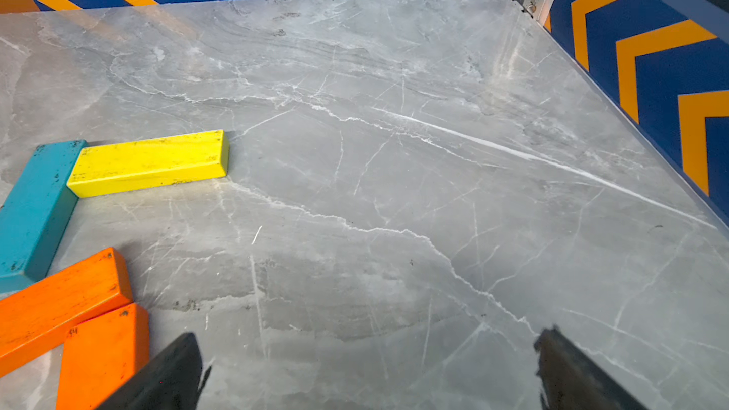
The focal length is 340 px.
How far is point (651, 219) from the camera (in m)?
0.210
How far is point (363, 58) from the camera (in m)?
0.318
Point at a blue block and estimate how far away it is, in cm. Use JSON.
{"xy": [10, 262], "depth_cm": 17.5}
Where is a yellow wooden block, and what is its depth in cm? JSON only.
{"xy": [131, 166], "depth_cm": 21.4}
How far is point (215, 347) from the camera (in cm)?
16.3
